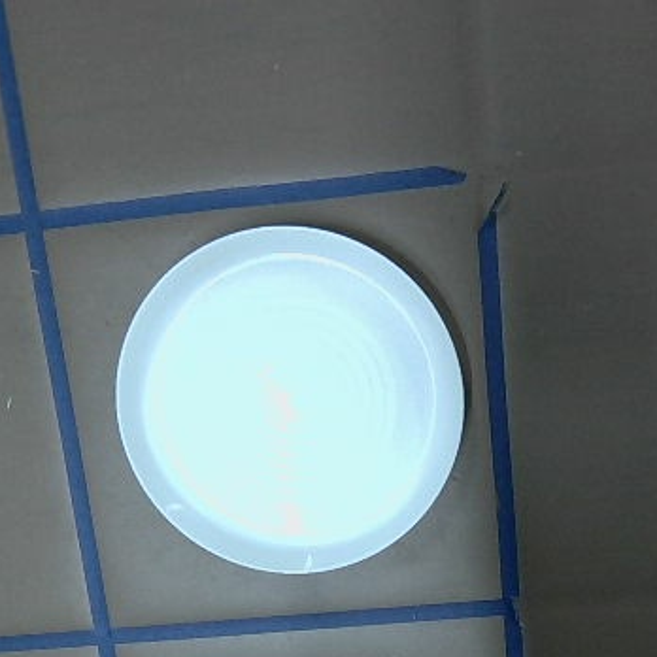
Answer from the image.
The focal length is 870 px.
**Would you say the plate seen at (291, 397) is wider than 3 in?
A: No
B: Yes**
B: Yes

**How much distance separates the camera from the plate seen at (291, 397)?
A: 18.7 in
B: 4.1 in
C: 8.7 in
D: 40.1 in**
A: 18.7 in

